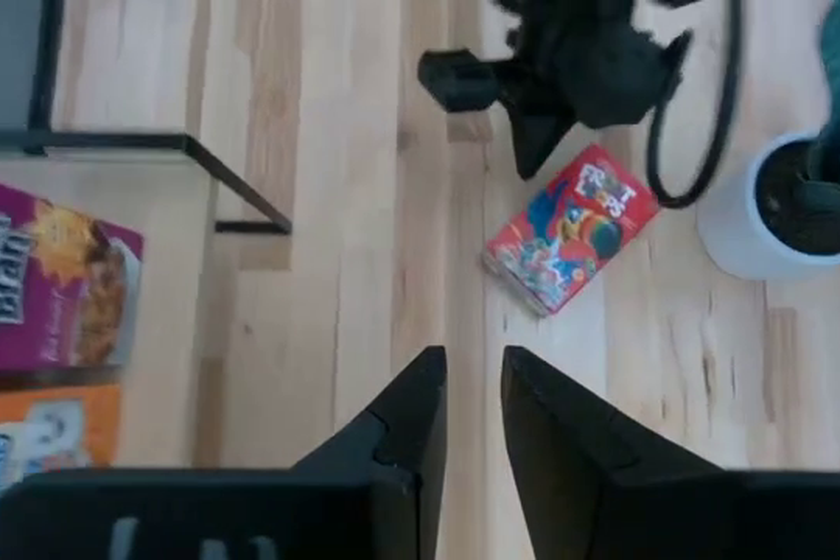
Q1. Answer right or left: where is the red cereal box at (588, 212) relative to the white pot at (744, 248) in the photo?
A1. left

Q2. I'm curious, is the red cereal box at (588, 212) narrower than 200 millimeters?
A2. Yes.

